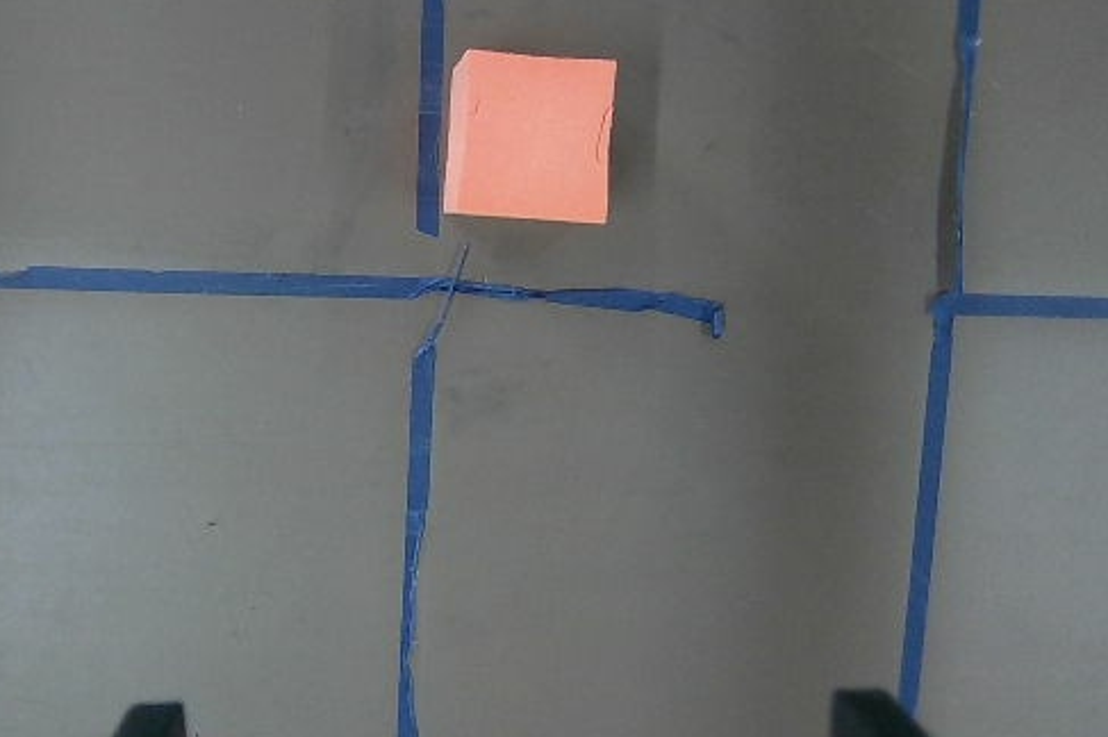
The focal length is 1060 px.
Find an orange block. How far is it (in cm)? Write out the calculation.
Location: (526, 155)
Endpoints: (524, 216), (535, 57)
Span in pixels = sqrt((535 - 524)^2 + (216 - 57)^2) = 159 px
Actual span: about 6.1 cm
Depth = focal length * actual span / span in pixels = 1060 * 6.1 / 159 = 40.7 cm
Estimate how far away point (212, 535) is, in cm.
47.7
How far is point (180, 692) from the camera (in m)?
0.484
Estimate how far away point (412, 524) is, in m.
0.480
